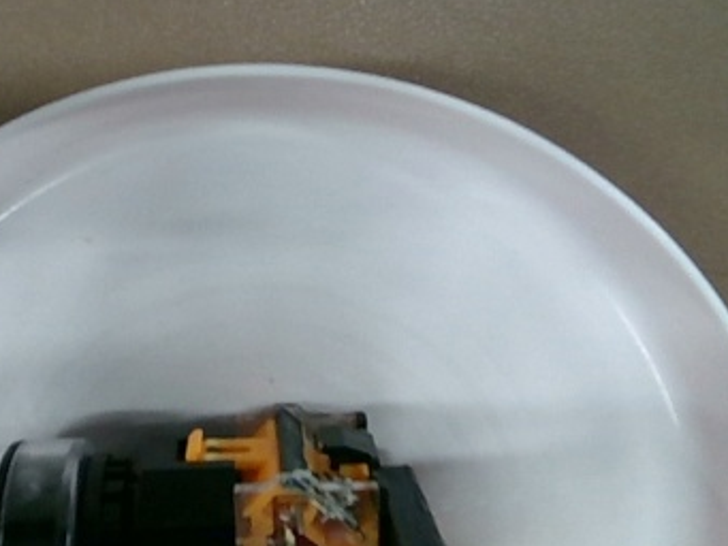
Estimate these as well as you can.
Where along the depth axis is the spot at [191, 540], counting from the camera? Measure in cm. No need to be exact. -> Roughly 14 cm.
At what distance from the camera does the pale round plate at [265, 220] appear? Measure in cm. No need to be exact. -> Around 15 cm.
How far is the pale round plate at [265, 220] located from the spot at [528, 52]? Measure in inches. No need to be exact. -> Estimated: 2 in.
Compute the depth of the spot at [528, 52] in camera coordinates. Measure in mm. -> 150 mm or so.
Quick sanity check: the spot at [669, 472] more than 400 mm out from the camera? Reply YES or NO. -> NO.
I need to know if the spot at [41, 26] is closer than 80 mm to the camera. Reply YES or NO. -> NO.
